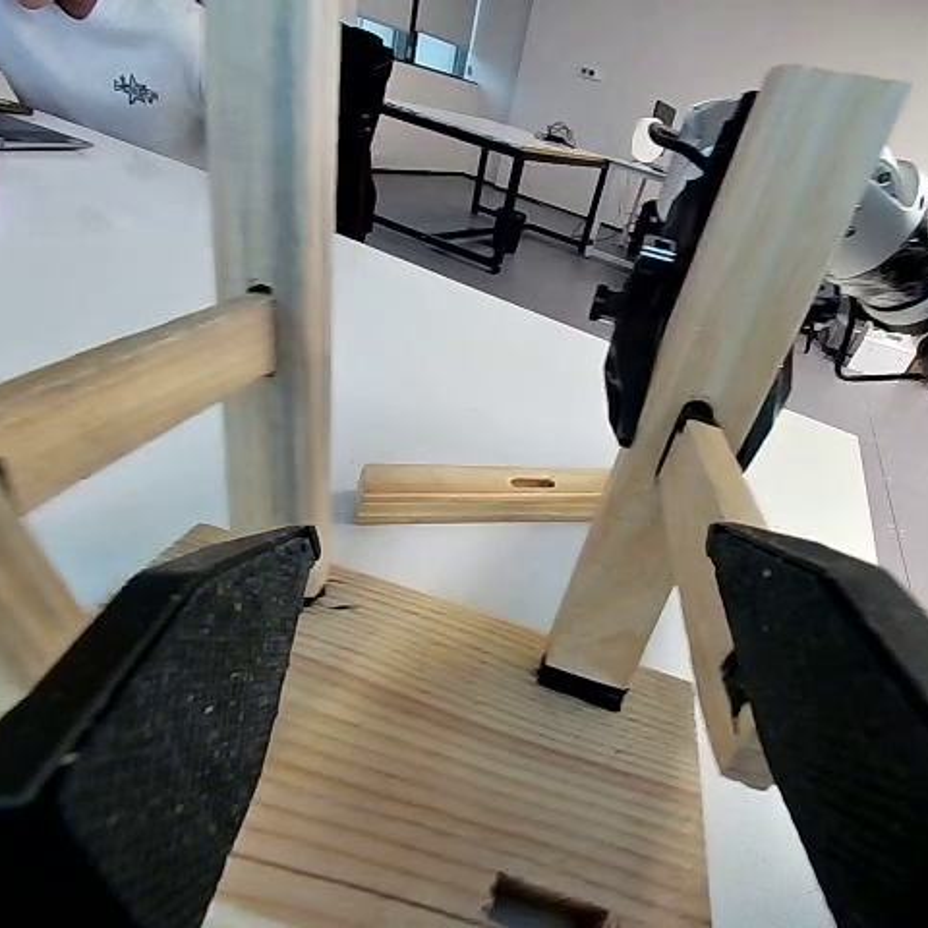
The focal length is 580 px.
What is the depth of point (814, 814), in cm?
6.6
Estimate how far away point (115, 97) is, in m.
0.910
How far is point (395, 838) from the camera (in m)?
0.180
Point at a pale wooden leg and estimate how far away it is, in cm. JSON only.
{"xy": [818, 126], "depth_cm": 16.0}
